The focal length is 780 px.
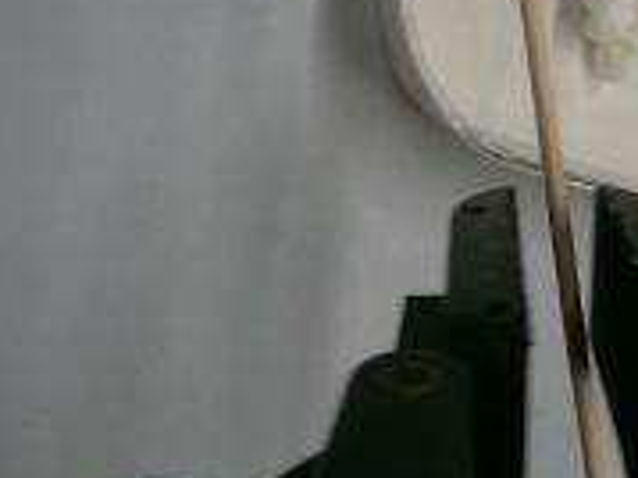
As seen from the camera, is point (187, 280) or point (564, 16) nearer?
point (187, 280)

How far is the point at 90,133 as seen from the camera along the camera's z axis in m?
0.124

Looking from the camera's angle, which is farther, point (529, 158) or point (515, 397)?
point (529, 158)

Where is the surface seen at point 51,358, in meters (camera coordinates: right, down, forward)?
(-0.037, 0.017, 0.123)

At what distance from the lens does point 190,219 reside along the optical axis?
0.131 metres

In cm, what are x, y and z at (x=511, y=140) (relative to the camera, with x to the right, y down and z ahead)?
(4.0, -2.1, 15.9)

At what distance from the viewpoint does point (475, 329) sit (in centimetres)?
7.4

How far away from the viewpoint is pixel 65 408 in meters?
0.124

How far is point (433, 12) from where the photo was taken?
0.491ft

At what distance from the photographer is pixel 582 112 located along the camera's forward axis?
169 mm

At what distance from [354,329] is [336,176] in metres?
0.028

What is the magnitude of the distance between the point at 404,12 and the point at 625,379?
7.2 centimetres

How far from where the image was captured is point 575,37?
0.550ft

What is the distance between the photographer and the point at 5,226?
0.391 feet

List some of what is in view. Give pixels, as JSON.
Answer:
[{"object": "skewer", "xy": [532, 44]}]

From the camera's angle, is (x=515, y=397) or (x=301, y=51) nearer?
(x=515, y=397)

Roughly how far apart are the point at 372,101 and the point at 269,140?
2.2 centimetres

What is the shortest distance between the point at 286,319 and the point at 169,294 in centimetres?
2.1
